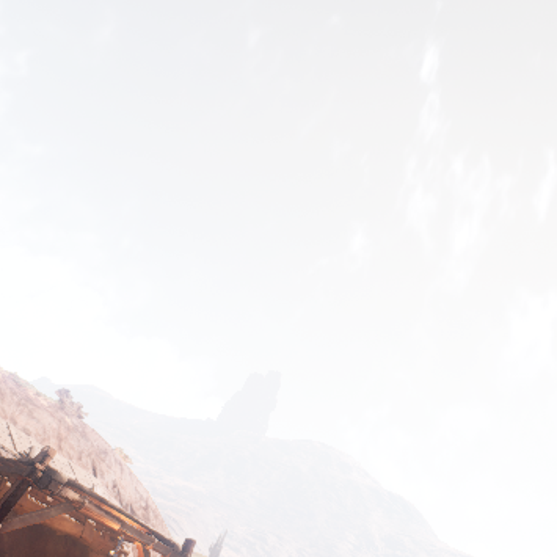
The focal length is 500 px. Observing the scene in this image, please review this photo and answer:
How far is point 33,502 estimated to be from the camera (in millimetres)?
12176

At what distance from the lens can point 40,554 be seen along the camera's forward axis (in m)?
13.9

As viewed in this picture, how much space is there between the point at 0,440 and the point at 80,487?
287 cm

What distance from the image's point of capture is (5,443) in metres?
12.6

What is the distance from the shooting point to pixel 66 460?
49.0 feet

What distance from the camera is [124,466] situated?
17647mm

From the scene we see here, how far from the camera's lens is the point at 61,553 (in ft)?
46.6

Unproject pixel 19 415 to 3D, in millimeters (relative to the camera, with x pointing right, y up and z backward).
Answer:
(-7276, -4130, -15326)

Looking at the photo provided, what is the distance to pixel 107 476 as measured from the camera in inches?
655

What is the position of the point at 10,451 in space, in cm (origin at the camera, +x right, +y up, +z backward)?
(-618, -423, -1246)

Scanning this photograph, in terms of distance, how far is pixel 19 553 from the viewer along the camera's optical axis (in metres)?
14.4

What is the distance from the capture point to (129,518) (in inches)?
460

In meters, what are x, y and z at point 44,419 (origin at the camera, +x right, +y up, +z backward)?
(-6.84, -4.44, -15.85)
